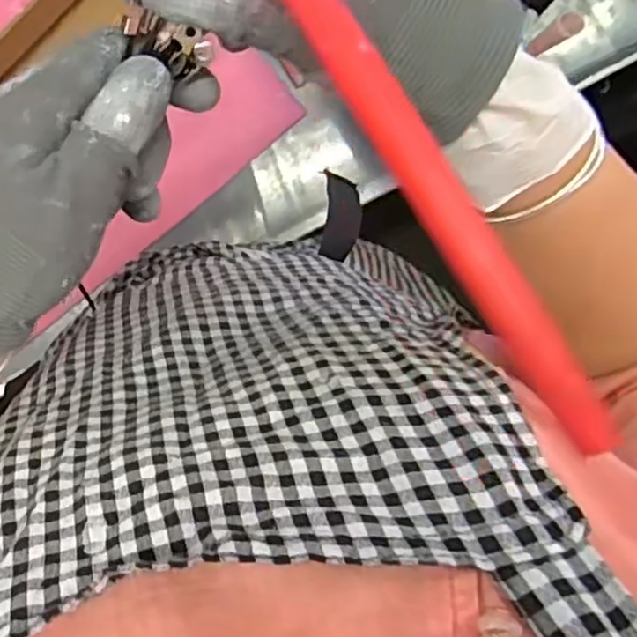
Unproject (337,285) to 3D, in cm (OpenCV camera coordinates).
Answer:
(0.7, -1.8, 35.9)

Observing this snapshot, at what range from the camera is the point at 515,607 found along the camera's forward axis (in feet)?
0.63

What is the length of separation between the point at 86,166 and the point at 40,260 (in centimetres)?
3.5

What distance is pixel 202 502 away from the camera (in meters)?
0.21

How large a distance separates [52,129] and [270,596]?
15.7 cm

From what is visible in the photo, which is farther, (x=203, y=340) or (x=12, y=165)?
(x=203, y=340)

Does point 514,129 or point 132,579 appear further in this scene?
point 514,129

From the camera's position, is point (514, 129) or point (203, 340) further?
point (203, 340)

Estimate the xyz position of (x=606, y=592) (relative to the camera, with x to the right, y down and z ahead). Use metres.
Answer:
(0.067, 0.066, 0.196)

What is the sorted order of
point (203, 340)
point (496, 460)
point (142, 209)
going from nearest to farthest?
point (496, 460) < point (142, 209) < point (203, 340)

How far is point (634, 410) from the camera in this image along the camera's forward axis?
0.31 metres

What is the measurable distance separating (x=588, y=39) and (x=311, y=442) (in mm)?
549

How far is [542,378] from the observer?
7.31 inches

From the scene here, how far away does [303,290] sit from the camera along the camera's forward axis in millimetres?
347

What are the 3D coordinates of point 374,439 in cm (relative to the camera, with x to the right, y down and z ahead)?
(1.5, 3.7, 23.0)

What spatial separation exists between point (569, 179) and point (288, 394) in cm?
12.8

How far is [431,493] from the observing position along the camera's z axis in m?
0.21

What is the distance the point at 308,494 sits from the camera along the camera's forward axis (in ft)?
0.72

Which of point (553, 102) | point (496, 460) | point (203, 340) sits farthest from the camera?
point (203, 340)

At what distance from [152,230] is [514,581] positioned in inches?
17.73

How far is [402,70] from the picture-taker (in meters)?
0.21

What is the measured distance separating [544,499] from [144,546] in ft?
0.37

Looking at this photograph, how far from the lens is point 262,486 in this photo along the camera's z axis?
0.22 metres
